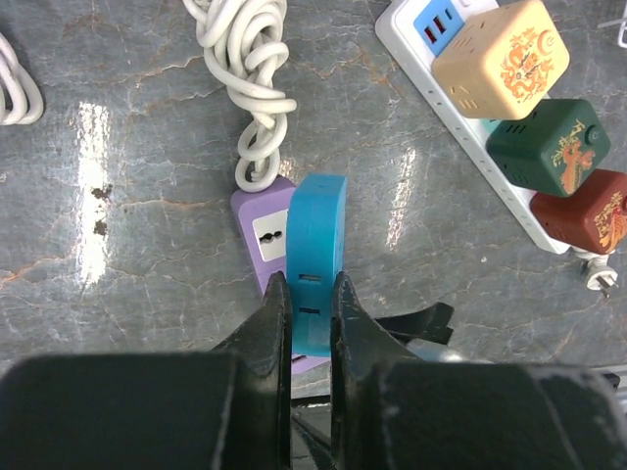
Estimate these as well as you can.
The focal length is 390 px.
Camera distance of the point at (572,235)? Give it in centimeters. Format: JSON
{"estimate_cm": 33.7}
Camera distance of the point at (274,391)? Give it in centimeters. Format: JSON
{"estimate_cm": 6.7}
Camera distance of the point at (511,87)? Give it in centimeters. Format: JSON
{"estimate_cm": 24.4}
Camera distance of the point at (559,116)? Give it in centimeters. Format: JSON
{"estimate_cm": 27.5}
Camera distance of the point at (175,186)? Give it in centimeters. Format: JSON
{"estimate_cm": 27.5}
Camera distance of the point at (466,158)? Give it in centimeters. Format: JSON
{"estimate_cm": 35.7}
